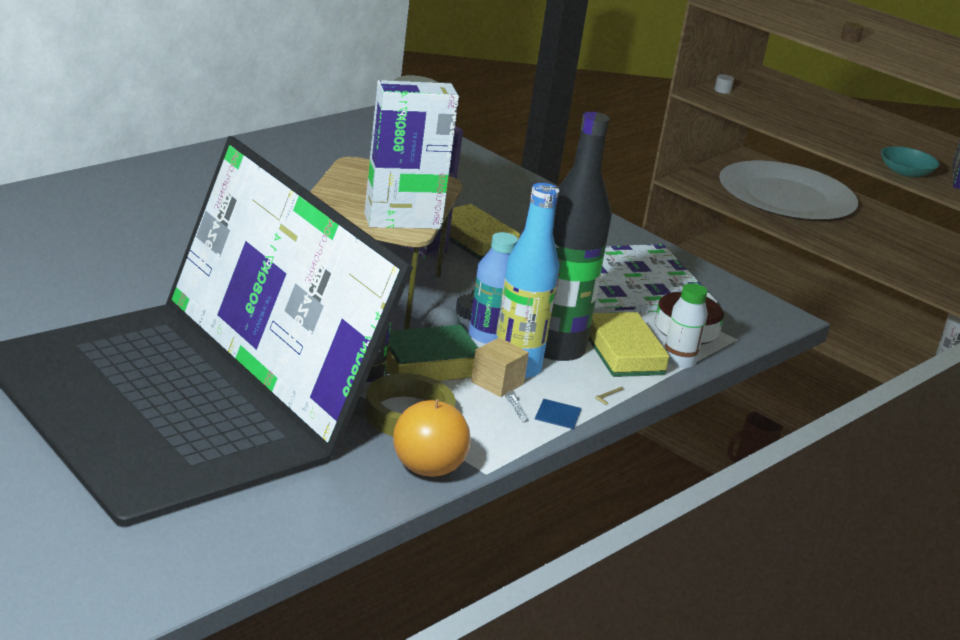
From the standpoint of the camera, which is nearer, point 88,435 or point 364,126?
point 88,435

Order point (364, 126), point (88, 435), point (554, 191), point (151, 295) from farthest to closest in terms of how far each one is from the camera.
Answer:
point (364, 126) > point (151, 295) > point (554, 191) > point (88, 435)

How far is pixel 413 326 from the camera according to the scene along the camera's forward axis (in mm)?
1826

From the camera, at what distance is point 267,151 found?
7.350ft

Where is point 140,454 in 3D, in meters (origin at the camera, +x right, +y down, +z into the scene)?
(-0.342, 0.136, 1.498)

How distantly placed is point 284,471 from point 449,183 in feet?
1.72

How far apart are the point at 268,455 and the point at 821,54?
390.4 centimetres

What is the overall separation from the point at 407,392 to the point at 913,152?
4.183ft

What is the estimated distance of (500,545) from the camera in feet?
8.68

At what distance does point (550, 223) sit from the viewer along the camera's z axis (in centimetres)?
167.5

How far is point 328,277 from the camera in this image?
1.57 m

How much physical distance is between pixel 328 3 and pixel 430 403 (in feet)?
3.19

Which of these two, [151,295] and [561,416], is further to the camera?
[151,295]

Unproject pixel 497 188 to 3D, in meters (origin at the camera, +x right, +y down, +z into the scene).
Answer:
(0.026, -0.197, 2.230)

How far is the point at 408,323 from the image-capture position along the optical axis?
179.6 cm

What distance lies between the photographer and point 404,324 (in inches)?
70.84

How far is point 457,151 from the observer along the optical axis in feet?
6.37
